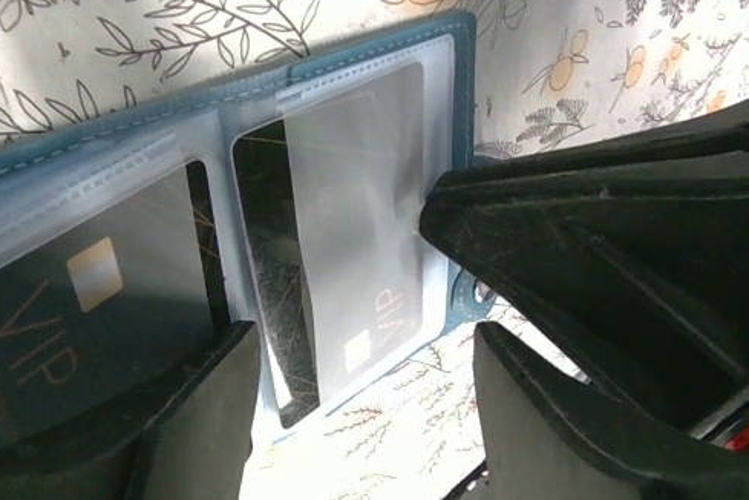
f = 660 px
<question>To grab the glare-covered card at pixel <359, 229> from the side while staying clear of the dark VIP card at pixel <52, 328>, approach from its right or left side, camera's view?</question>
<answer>right</answer>
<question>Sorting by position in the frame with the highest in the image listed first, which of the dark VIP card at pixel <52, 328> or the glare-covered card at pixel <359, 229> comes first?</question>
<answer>the glare-covered card</answer>
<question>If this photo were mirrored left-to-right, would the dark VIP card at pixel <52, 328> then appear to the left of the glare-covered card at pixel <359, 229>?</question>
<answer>no</answer>
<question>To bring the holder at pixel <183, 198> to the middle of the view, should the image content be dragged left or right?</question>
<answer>right</answer>
